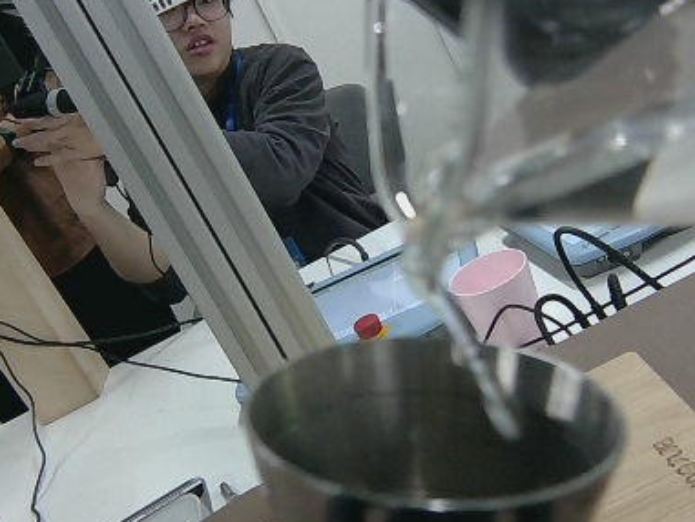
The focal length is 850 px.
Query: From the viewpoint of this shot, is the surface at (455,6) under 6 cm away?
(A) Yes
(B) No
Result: B
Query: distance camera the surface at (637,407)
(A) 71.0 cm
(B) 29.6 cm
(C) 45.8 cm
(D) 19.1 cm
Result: C
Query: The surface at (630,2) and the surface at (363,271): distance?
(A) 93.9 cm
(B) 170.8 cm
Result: A
